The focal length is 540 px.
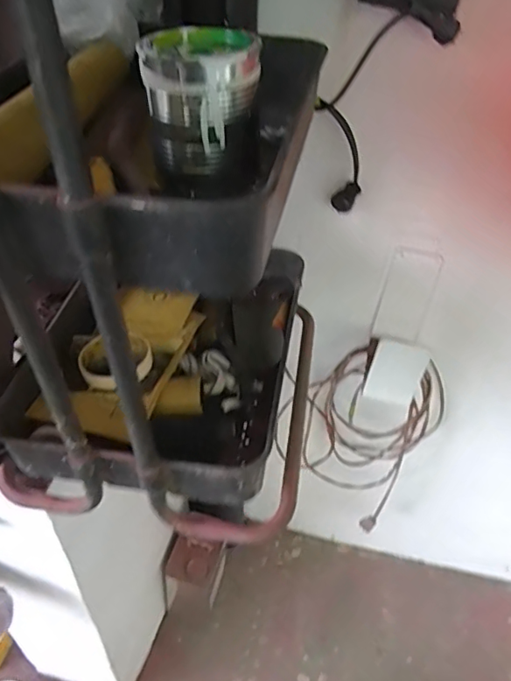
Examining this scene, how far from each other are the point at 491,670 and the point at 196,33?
59.07 inches

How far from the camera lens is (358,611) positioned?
1396 millimetres

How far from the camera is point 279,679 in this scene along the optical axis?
4.172 ft

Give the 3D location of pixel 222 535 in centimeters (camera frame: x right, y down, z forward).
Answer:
(-3.6, 21.1, 58.3)

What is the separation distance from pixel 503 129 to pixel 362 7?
0.900 feet

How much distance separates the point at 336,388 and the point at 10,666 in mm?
1042

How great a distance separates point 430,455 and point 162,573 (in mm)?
677

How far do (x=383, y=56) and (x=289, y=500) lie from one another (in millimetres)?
558

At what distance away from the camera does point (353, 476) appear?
3.984ft

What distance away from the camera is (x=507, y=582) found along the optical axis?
1477 mm

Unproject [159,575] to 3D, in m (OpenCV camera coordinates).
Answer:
(-0.215, 0.528, 1.209)

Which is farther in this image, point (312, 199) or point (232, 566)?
point (232, 566)

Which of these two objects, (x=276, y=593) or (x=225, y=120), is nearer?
(x=225, y=120)

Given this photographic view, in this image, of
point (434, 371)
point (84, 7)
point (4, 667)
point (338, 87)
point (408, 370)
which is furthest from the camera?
point (4, 667)

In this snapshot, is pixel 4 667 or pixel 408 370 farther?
pixel 4 667

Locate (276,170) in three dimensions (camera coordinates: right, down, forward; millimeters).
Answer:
(13, -109, 346)

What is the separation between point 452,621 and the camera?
1.39 metres

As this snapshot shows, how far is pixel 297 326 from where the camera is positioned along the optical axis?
0.86 m

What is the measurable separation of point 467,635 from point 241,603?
1.906 ft

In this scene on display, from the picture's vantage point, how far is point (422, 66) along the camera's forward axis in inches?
27.70

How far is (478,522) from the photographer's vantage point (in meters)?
1.38

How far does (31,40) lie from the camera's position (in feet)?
0.83

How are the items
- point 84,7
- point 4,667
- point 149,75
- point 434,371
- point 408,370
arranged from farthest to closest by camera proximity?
point 4,667, point 434,371, point 408,370, point 84,7, point 149,75
